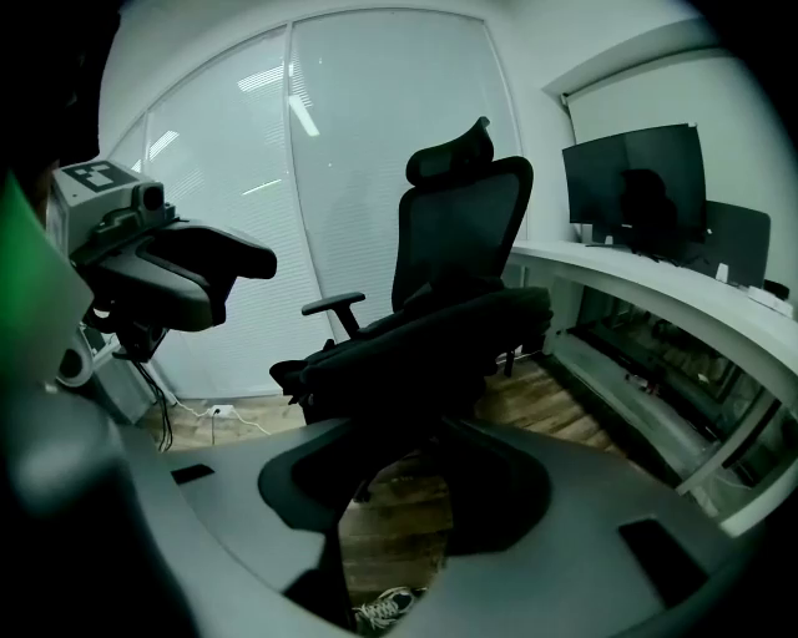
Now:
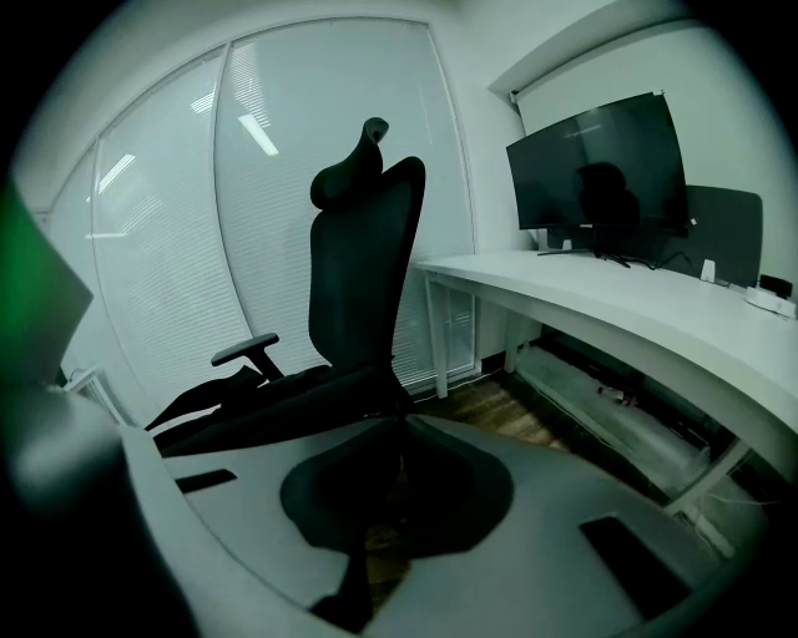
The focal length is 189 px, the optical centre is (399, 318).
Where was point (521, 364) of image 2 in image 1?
[558, 348]
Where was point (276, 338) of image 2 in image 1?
[362, 296]
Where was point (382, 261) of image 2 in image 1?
[488, 234]
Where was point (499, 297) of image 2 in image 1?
[566, 271]
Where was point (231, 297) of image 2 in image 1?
[304, 262]
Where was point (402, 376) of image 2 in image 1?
hidden
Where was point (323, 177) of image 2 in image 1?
[420, 157]
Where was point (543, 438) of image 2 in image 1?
[576, 412]
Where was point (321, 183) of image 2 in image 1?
[417, 162]
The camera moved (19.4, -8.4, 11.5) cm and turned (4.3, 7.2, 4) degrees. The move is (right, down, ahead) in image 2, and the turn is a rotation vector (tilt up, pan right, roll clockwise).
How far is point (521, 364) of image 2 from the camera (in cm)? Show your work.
Same point in image 1: (558, 348)
Lens distortion: too large to triangulate
Depth by eye ≈ 117.9 cm
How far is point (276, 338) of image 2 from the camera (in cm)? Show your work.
Same point in image 1: (362, 296)
Lens distortion: too large to triangulate
Depth by eye ≈ 61.5 cm
